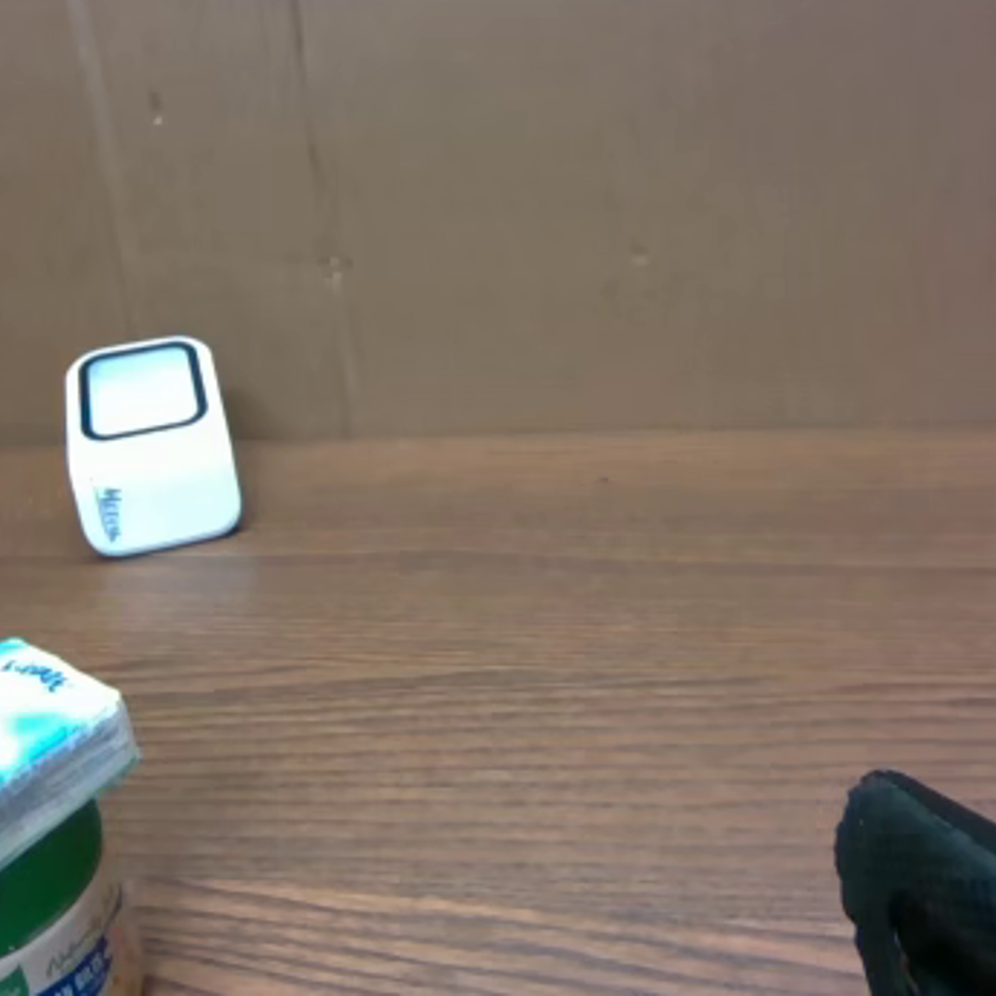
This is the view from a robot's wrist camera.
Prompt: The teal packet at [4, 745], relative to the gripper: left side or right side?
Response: Left for the teal packet at [4, 745].

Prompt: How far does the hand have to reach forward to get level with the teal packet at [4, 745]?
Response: Roughly 10.6 cm.

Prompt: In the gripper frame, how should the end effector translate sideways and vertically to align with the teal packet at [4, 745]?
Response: Move the gripper 9.4 cm to the left and 8.4 cm down.

